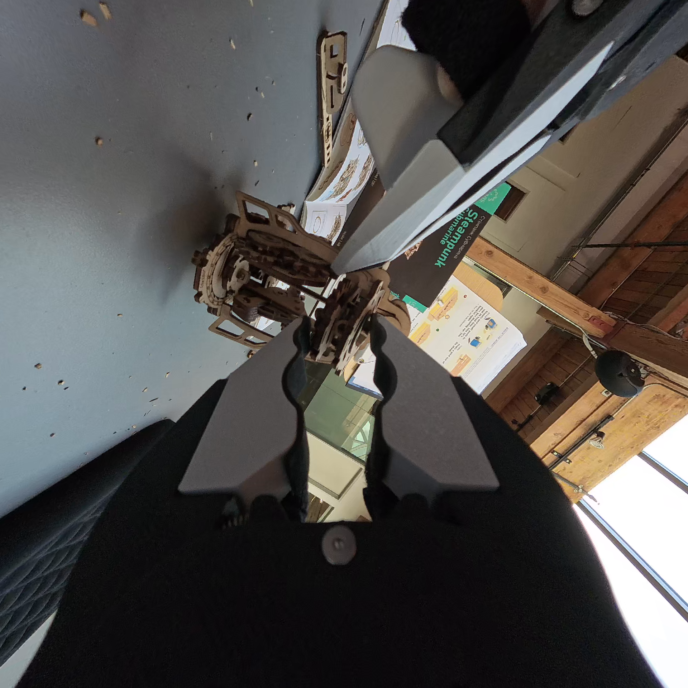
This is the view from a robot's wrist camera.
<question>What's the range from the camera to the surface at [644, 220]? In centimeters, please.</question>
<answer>Around 360.1cm.</answer>
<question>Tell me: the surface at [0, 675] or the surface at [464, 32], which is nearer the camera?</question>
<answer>That's the surface at [464, 32].</answer>
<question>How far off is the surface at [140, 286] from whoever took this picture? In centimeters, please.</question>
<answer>About 12.9cm from the camera.</answer>
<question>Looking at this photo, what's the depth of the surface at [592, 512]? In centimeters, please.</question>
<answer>Roughly 320.0cm.</answer>
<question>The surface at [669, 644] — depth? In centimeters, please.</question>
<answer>234.5cm or so.</answer>
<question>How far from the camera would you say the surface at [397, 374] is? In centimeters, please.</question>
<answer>Somewhere near 9.5cm.</answer>
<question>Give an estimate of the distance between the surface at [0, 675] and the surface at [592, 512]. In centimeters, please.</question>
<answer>453.7cm</answer>
